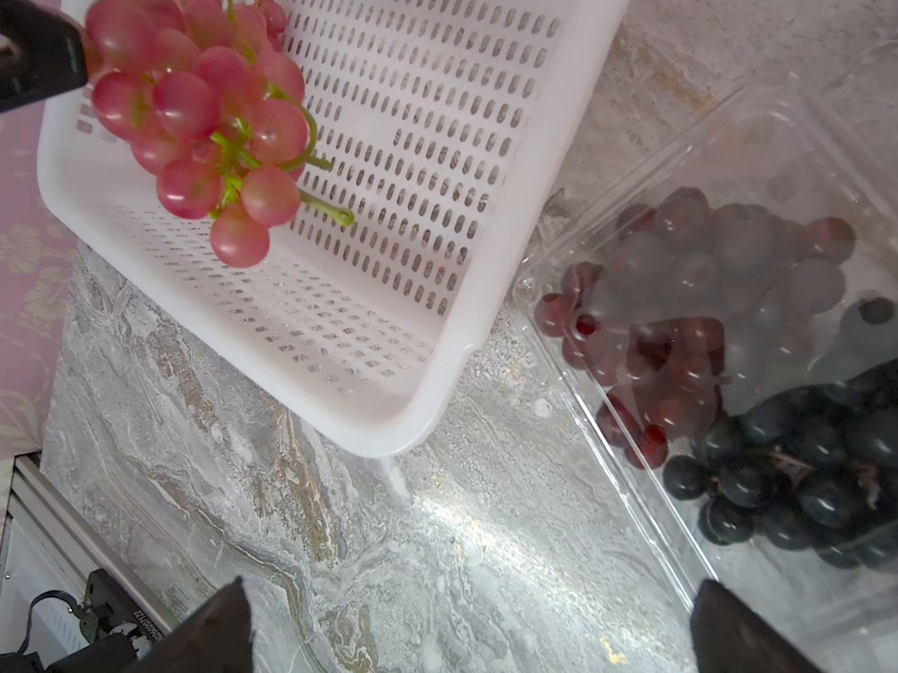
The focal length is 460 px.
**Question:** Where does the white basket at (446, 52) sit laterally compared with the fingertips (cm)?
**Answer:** 1.2 cm to the left

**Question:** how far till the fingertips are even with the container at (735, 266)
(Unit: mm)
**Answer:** about 99 mm

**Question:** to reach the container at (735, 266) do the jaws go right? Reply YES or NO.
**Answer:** YES

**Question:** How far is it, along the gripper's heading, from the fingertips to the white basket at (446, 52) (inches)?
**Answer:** about 10.5 in

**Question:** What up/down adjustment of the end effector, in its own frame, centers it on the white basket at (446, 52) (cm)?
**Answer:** 11.6 cm up

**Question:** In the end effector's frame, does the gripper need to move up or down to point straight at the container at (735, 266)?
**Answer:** up

